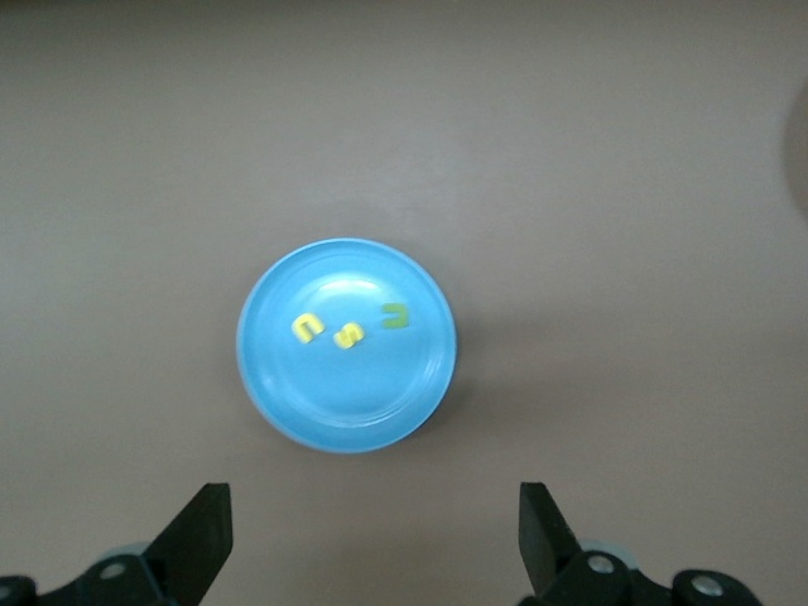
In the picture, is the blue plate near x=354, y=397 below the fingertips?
No.

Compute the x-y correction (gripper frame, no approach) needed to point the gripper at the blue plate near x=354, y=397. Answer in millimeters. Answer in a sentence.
You'd move 41 millimeters left and 48 millimeters down.

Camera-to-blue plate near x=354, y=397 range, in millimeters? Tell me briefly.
About 465 millimeters.

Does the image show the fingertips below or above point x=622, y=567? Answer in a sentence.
In the image, the fingertips are above point x=622, y=567.

